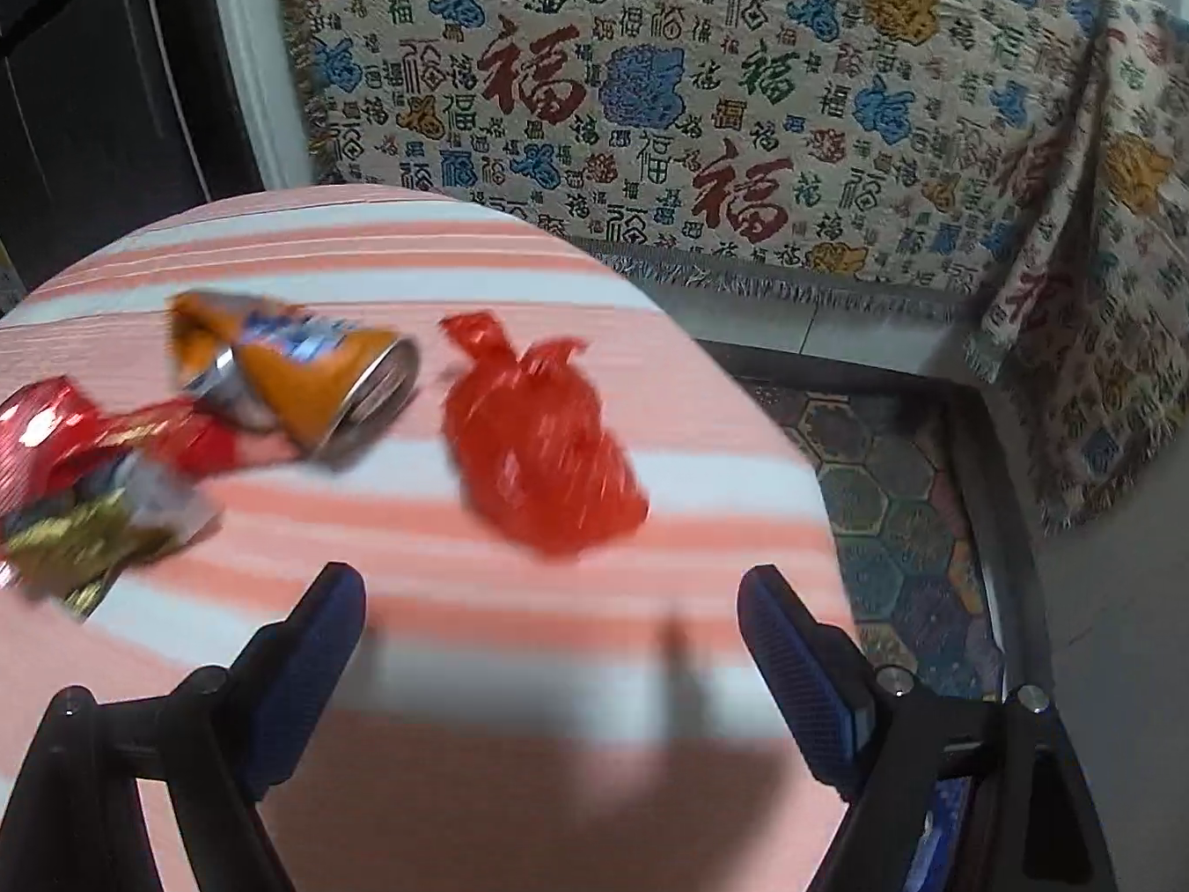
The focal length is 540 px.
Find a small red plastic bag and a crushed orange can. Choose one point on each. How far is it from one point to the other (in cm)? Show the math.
Small red plastic bag: at (541, 452), depth ≈ 16.3 cm
Crushed orange can: at (295, 381), depth ≈ 15.6 cm
Offset in the image plane ≈ 8.0 cm
Depth offset = 16.3 − 15.6 = 0.7 cm
Straight-line distance = √(offset in the image plane² + depth offset²) = √(8.0² + 0.7²) = 8.0 cm
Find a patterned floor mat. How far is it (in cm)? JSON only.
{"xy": [893, 478], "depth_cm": 72.4}
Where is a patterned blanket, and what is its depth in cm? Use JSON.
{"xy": [691, 73], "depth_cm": 46.2}
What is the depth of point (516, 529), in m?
0.174
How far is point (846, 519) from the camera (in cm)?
68.4
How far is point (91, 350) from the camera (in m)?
0.248
